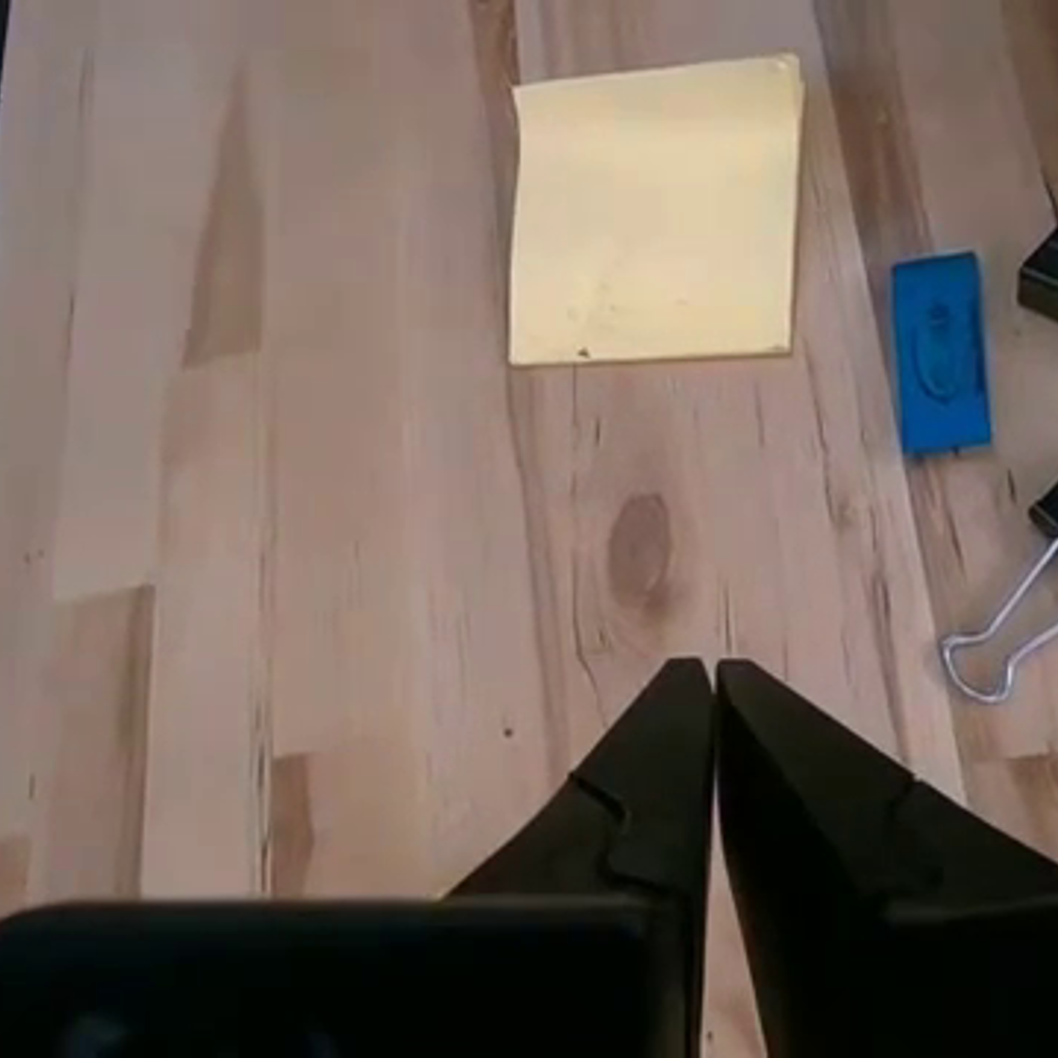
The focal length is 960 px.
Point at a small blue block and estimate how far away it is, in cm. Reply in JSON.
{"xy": [944, 415], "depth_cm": 21.1}
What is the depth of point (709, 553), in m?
0.228
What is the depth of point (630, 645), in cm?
22.9
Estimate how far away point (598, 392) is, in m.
0.249
